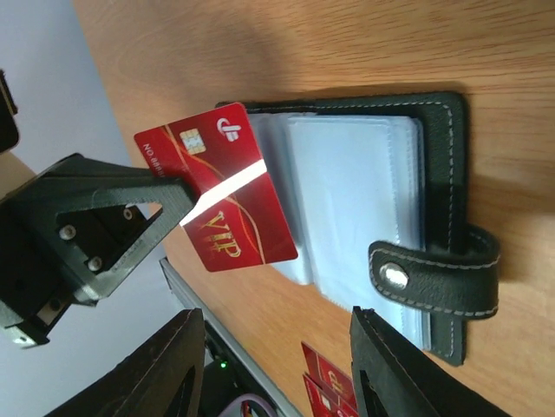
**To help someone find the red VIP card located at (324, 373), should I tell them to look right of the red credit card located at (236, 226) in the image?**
Yes

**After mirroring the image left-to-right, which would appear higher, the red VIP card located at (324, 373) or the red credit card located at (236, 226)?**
The red credit card

